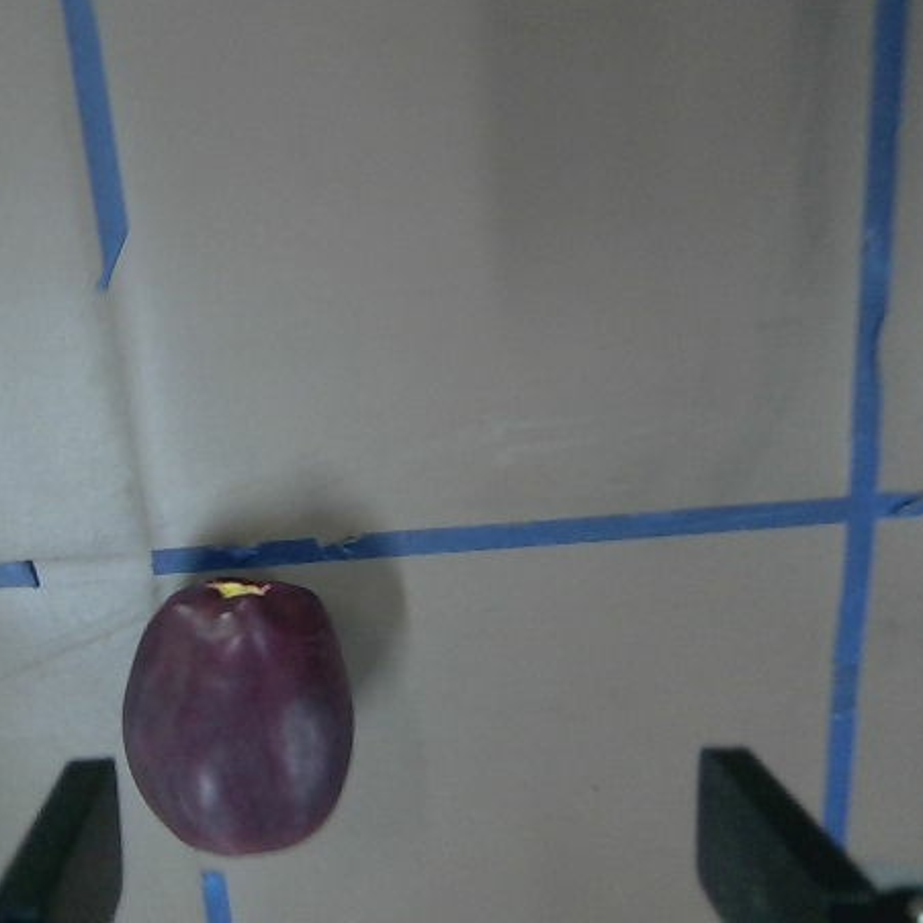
the dark maroon apple width estimate (inches)	2.9
depth reading for the dark maroon apple (inches)	11.3
